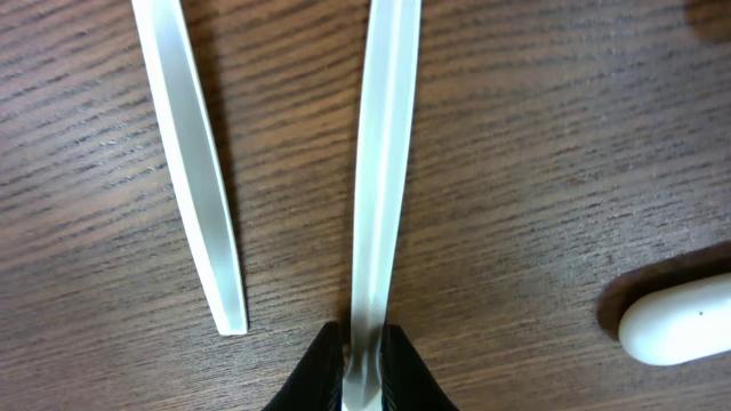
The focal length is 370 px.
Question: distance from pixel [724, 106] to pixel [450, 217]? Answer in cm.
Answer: The distance is about 6.5 centimetres.

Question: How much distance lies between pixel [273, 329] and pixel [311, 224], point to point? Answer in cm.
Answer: approx 3.2 centimetres

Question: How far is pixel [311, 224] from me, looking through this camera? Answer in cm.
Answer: 8.9 centimetres from the camera.

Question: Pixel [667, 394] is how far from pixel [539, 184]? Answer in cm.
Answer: They're about 7.8 centimetres apart.

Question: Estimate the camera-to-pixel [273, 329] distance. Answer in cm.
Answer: Close to 9.8 centimetres.

